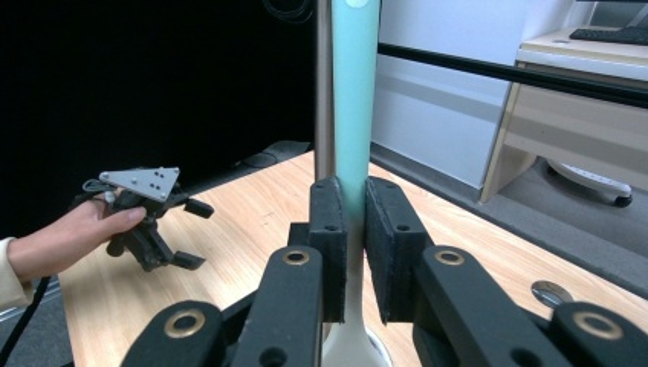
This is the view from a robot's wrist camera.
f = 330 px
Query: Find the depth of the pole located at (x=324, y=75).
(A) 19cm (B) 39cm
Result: (A)
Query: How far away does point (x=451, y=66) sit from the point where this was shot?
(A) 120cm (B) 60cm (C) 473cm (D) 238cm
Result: (A)
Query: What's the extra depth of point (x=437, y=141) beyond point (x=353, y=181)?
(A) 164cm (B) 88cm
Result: (A)
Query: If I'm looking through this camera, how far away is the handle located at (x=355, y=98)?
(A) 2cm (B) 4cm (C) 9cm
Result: (C)
